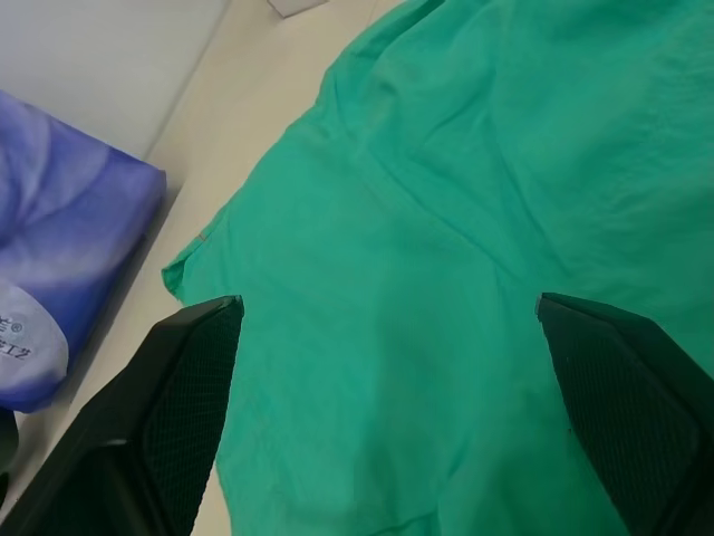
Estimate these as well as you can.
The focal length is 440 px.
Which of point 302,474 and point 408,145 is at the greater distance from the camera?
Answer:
I'd go with point 408,145.
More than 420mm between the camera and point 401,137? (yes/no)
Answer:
no
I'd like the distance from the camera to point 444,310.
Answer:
The depth is 147mm.
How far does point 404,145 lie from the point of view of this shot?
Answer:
It's roughly 201mm from the lens.
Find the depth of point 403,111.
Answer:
Point 403,111 sits about 213mm away.
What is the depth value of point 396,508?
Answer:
It's roughly 128mm from the lens.
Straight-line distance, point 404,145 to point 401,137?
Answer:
Just about 6mm.
